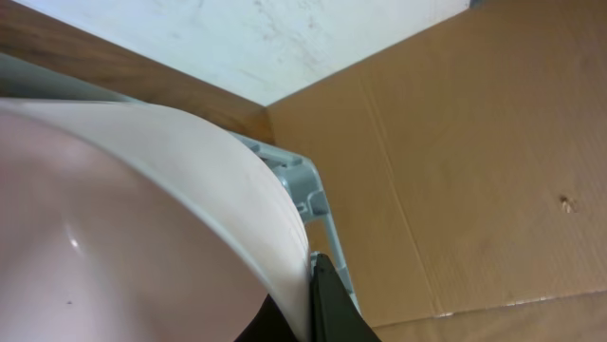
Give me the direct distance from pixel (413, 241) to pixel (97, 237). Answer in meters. 0.418 m
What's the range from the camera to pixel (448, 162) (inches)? 17.3 in
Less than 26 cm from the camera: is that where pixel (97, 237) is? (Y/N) Y
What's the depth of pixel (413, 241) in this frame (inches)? 17.9 in
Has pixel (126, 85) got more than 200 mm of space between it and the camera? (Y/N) Y
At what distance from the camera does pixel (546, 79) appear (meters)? 0.395 m
